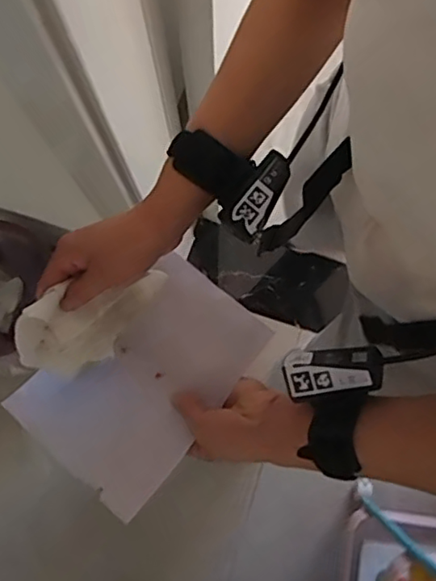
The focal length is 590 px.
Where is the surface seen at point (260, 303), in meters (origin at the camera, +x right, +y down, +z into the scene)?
(0.099, 0.027, 1.346)

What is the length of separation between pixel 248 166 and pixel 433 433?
8.91 inches

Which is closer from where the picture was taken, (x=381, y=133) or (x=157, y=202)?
(x=381, y=133)

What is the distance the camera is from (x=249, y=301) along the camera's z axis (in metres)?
1.344

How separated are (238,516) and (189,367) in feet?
2.636

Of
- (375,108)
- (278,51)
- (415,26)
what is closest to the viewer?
(415,26)

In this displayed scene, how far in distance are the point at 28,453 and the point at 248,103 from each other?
3.365ft

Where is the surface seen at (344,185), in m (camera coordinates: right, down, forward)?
(0.098, -0.082, 0.444)

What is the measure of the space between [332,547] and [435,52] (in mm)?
1182

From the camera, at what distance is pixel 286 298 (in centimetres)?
134.6

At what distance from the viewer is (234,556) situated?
1.233 meters

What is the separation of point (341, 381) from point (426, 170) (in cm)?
19.0

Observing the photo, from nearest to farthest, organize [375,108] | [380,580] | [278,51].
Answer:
[375,108] < [278,51] < [380,580]

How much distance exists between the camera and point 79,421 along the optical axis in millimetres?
527

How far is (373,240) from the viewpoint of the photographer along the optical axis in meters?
0.440

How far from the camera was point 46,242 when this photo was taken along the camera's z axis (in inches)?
45.42

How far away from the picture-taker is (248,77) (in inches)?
16.38

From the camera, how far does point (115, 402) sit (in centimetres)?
53.6

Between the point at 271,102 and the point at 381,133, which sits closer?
the point at 381,133

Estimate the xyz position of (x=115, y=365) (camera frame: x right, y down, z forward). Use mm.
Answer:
(-94, 67, 548)

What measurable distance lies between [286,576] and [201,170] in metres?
1.052

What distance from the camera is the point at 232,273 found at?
1350 millimetres

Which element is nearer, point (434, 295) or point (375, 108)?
point (375, 108)
